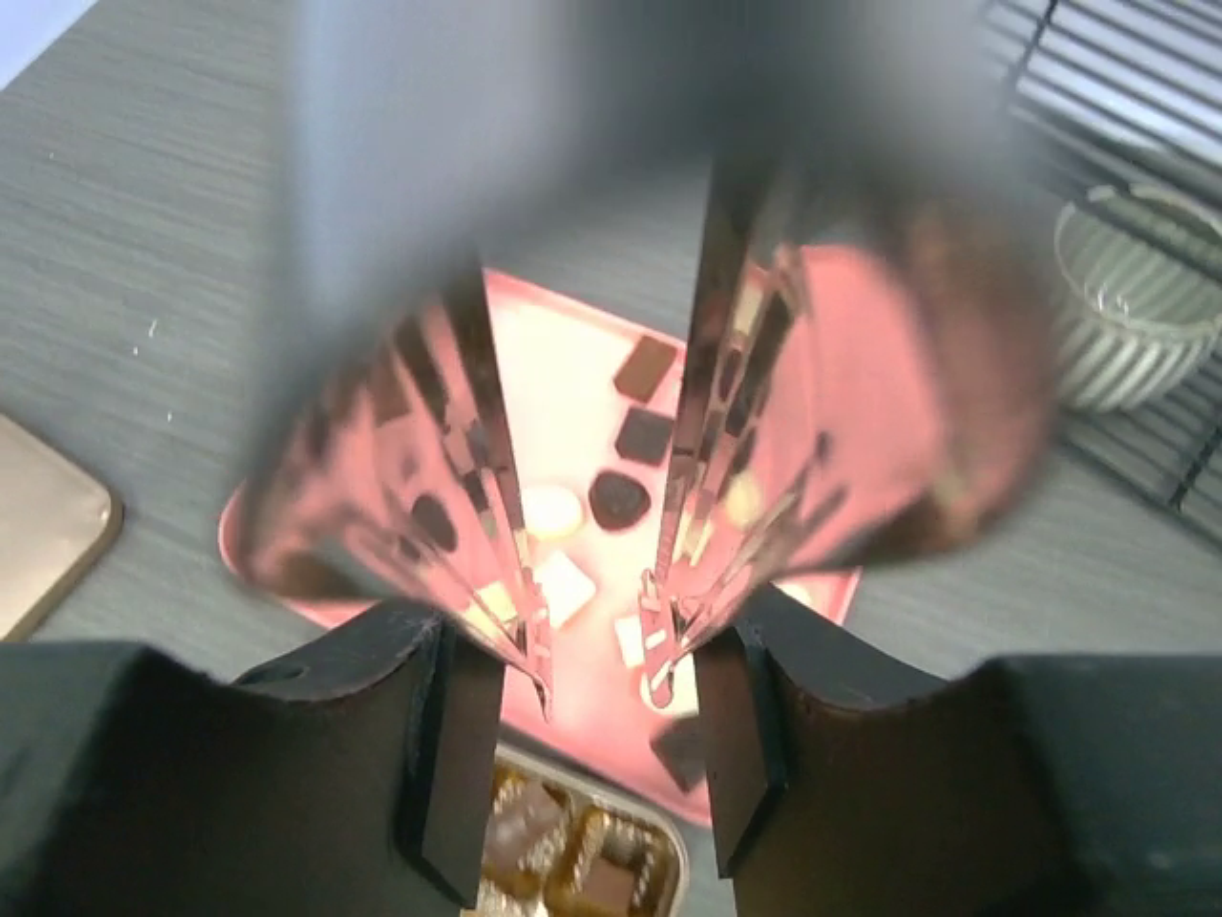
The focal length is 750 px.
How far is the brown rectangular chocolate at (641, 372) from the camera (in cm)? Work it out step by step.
Physical span ≈ 3.7 cm
Edge pixels: (628, 396), (660, 341)
Apparent span = √((660 − 628)² + (396 − 341)²) = 64 px
Depth = focal length × physical span / apparent span = 750 × 3.7 / 64 = 43.4 cm
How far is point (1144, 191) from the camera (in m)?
0.358
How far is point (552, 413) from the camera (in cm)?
41.5
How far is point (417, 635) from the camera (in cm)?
8.9
